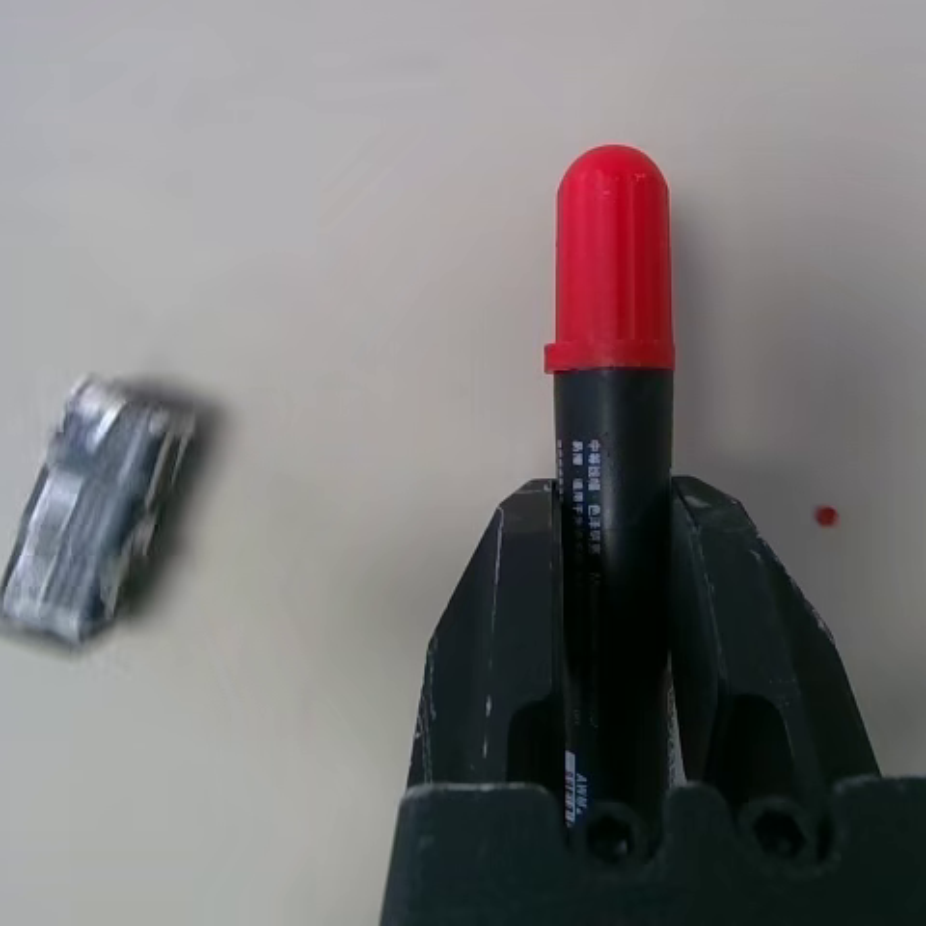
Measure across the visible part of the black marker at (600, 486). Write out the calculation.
Real span ≈ 1.6 cm
Edge pixels: (558, 486), (668, 486)
Apparent span = 668 - 558 = 110 px
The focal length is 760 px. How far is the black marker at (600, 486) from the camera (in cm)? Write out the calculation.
Depth = focal length × real span / apparent span = 760 × 1.6 / 110 = 11.1 cm
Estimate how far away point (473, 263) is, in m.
0.140
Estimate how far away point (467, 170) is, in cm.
13.9
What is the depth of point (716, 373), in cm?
14.4
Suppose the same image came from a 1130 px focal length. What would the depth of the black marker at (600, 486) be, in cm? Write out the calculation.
Depth = focal length × real span / apparent span = 1130 × 1.6 / 110 = 16.4 cm
